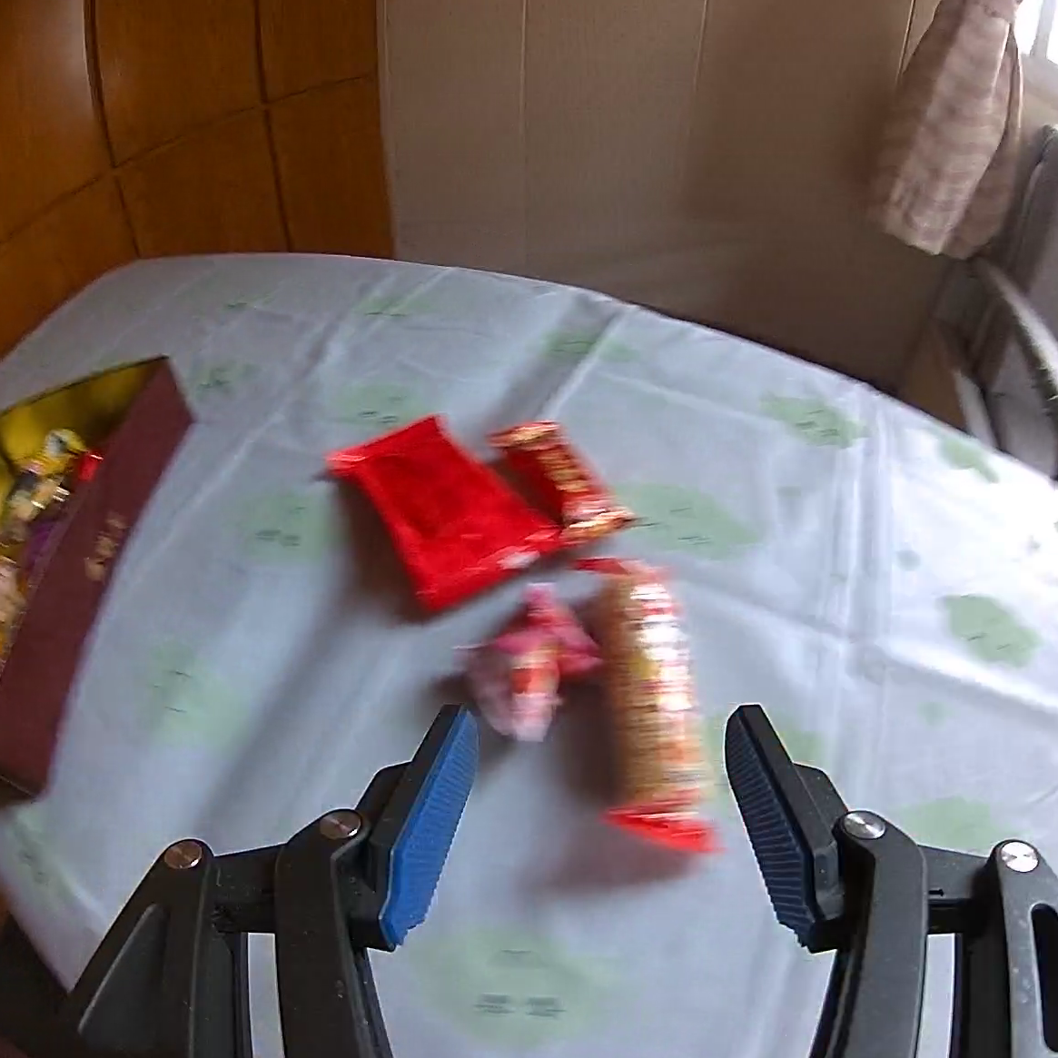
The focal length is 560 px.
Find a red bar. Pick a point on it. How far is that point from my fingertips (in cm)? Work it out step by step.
Where the fingertips would meet: at (605, 719), depth ≈ 12.9 cm
Red bar: at (563, 482), depth ≈ 25.2 cm
Ahead = object depth - fingertip depth = 25.2 - 12.9 = 12.3 cm
Right of the fingertips ≈ -1.8 cm
Down from the fingertips ≈ -7.4 cm
Straight-line distance = sqrt(ahead^2 + right^2 + down^2) = sqrt(12.3^2 + (-1.8)^2 + (-7.4)^2) = 14.5 cm
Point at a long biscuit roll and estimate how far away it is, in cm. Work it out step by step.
Location: (649, 705)
Edge pixels: (608, 711), (697, 701)
Size in the image = sqrt((697 - 608)^2 + (711 - 701)^2) = 90 px
Actual size ≈ 3.1 cm
Distance = focal length * actual size / size in the image = 560 * 3.1 / 90 = 19.3 cm
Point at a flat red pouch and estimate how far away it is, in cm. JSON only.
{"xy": [445, 509], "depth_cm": 23.7}
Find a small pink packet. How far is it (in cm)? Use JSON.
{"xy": [527, 668], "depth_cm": 18.7}
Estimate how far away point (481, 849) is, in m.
0.174
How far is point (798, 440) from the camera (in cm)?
31.8
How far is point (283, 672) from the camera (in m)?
0.205
